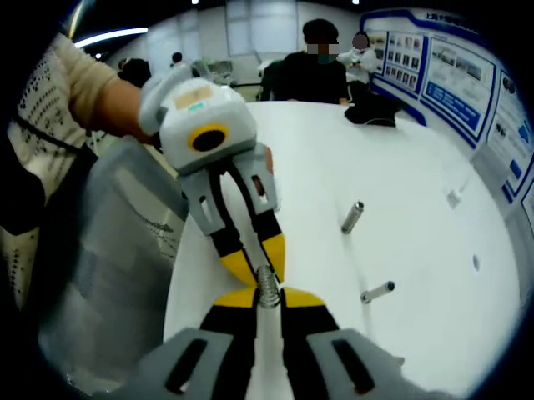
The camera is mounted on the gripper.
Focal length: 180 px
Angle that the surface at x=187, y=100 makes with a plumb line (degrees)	65
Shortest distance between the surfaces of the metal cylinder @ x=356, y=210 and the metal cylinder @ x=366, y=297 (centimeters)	8.8
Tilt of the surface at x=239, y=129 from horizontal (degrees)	64
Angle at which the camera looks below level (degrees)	49
